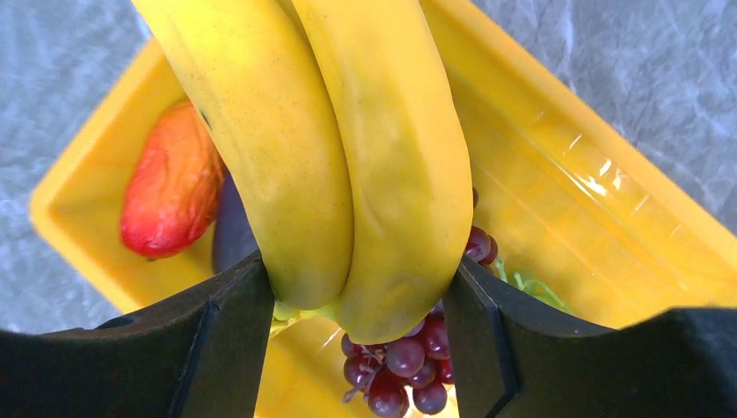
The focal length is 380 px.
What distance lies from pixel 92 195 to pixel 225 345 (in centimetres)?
19.3

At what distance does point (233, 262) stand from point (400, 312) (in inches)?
5.50

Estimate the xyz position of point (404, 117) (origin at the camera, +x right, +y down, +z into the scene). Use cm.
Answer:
(0.9, -2.2, 9.0)

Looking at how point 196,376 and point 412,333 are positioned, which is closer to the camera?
point 196,376

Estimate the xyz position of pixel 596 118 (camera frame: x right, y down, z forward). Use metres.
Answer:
(0.108, -0.043, 0.177)

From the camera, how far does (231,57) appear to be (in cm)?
9.0

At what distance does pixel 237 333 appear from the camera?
101mm

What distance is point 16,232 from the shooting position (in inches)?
11.47

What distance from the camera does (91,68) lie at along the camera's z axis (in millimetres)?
274

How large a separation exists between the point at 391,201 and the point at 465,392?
2.33 inches

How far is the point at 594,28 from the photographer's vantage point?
23.2 centimetres

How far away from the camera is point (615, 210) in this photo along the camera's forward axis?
9.12 inches

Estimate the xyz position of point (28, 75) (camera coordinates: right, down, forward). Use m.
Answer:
(-0.247, -0.097, 0.280)

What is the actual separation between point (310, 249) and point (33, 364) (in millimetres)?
68

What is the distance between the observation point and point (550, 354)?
0.181ft

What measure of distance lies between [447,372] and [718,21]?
0.870 feet

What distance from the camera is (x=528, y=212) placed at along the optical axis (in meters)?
0.243

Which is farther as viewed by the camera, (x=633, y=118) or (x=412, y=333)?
(x=633, y=118)

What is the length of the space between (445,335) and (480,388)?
10.7 cm

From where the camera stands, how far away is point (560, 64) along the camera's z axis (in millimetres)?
236

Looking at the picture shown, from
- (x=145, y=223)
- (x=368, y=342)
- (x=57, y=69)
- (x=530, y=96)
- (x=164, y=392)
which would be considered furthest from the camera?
(x=57, y=69)

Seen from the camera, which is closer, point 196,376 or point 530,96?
point 196,376

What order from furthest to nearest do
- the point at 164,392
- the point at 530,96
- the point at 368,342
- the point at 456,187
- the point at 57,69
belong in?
1. the point at 57,69
2. the point at 530,96
3. the point at 368,342
4. the point at 456,187
5. the point at 164,392
